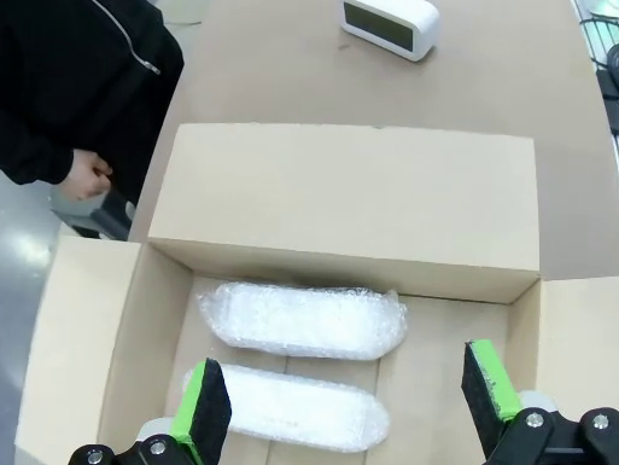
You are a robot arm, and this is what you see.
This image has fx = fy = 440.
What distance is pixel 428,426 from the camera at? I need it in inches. approx. 14.7 in
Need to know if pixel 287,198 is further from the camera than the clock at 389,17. nope
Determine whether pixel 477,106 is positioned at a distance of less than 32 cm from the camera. nope
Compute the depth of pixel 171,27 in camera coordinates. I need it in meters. approx. 2.046 m
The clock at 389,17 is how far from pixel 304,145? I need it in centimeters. approx. 23.9 cm
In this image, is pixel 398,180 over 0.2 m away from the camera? yep
